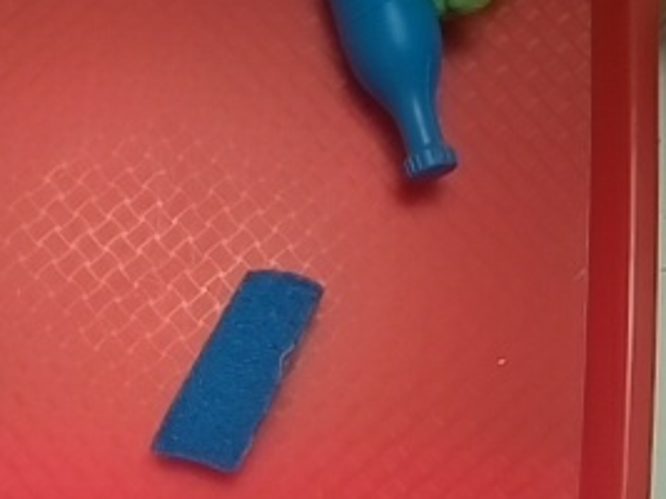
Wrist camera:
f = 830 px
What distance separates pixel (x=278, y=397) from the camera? approximately 28.5 centimetres
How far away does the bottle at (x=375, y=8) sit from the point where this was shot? approximately 29.5 centimetres
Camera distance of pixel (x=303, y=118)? approximately 31.2 centimetres
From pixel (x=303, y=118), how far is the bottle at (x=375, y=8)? approximately 4.4 centimetres
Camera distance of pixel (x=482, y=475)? approximately 29.2 centimetres
